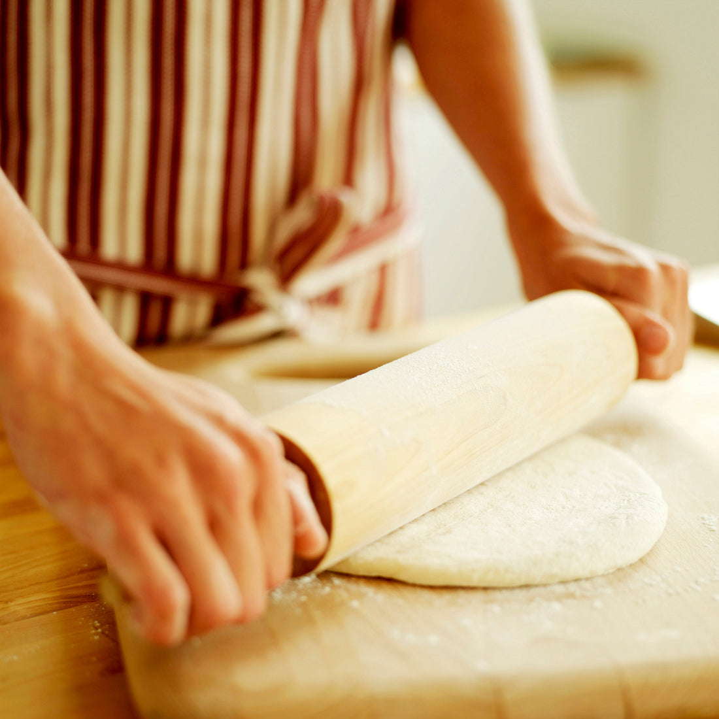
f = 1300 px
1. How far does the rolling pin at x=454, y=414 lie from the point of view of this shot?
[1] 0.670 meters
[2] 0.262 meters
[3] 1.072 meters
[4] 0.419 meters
1
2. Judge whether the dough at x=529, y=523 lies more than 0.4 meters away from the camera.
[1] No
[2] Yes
2
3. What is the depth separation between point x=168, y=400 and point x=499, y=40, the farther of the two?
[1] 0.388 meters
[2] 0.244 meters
1
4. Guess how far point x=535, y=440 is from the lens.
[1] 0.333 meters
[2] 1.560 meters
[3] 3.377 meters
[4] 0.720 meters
4
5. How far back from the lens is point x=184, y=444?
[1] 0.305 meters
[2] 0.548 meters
2
